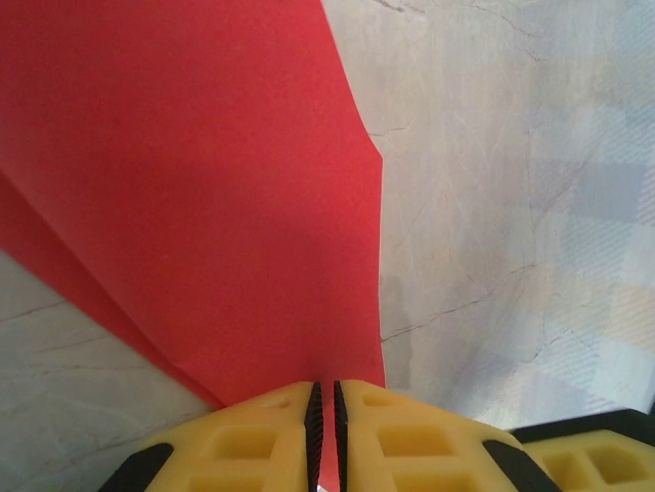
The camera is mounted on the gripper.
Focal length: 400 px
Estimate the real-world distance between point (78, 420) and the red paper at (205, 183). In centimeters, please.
approx 4.1cm
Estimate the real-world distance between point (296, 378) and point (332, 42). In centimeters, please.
approx 6.9cm
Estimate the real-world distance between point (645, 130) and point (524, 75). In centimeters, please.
approx 17.8cm
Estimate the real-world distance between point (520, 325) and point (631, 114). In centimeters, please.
approx 14.4cm
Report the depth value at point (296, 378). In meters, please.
Around 0.087m.
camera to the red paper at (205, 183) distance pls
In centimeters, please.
I'd say 6.4cm.
